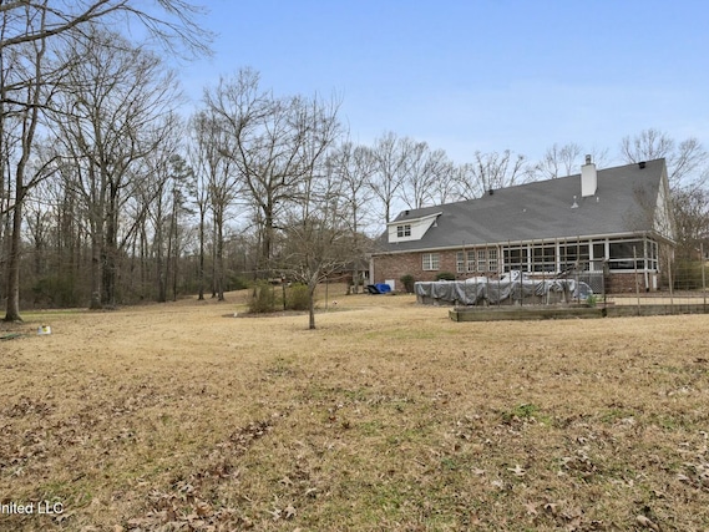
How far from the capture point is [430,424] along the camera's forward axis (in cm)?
390

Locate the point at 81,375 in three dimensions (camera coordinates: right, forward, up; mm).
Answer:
(-3807, 6019, -1529)

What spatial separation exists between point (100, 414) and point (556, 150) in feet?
132

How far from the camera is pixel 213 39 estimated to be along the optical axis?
9.07m

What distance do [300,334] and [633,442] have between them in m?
7.19

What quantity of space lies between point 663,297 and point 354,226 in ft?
44.9

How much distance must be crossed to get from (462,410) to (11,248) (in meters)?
16.0

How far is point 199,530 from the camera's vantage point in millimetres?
2590

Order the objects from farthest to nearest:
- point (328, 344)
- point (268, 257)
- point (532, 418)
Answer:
point (268, 257)
point (328, 344)
point (532, 418)

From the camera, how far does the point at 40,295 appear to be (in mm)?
22523

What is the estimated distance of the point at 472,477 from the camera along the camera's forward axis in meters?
2.96

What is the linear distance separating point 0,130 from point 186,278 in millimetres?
25421

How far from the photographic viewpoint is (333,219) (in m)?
16.3

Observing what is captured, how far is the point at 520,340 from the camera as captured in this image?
7607mm

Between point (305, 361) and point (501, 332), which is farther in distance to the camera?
point (501, 332)

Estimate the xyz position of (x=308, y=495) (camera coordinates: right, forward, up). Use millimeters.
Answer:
(-309, 2893, -1534)

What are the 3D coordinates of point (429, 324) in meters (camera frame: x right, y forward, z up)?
(1.80, 10.40, -1.41)

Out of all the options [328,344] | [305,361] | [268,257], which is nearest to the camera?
[305,361]

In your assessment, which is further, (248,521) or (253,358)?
(253,358)

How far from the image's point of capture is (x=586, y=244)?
2013 centimetres

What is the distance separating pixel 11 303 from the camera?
45.2ft

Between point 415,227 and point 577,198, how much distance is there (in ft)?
29.6

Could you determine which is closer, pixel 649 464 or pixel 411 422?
pixel 649 464
